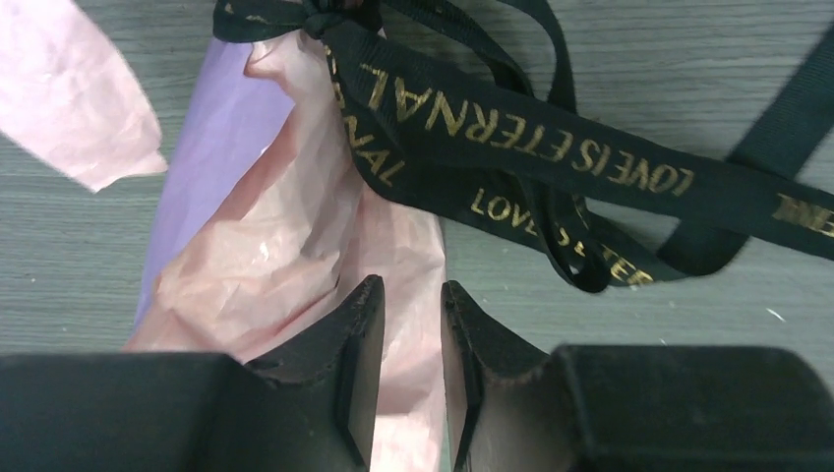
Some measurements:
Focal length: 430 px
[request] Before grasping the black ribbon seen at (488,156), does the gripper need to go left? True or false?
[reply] False
